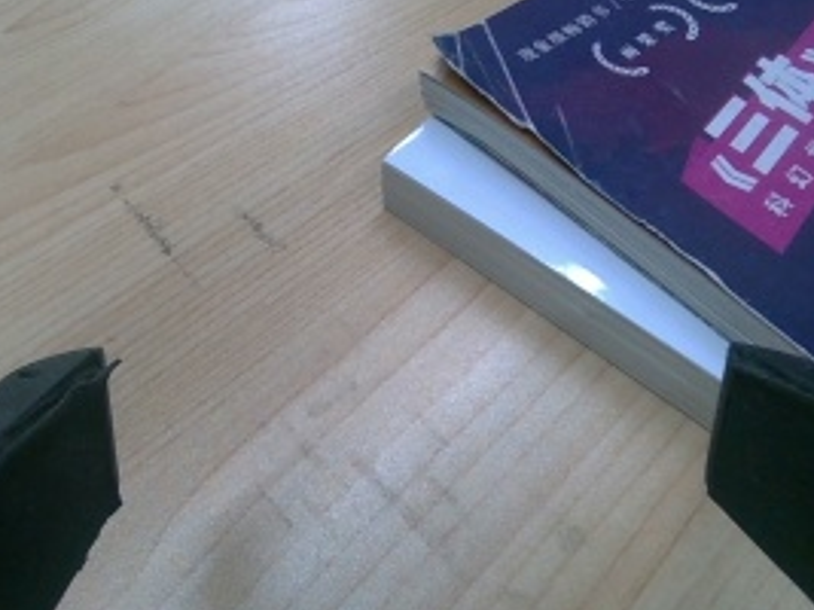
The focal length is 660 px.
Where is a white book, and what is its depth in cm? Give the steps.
Pixel: (452, 190)
Edge pixels: (535, 309), (588, 235)
Span in the image = sqrt((588 - 535)^2 + (309 - 235)^2) = 91 px
Physical span ≈ 2.0 cm
Distance = focal length * physical span / span in the image = 660 * 2.0 / 91 = 14.5 cm
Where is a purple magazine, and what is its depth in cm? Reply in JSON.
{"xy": [757, 99], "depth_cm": 14.4}
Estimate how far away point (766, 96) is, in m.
0.144
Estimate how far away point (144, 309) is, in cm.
15.8
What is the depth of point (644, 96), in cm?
14.3
